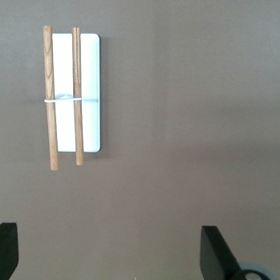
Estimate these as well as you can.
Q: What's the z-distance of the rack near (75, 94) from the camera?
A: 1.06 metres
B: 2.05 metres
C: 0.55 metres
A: C
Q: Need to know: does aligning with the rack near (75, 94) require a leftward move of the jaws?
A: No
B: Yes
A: B
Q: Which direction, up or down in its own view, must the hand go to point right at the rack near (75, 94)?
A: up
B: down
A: A
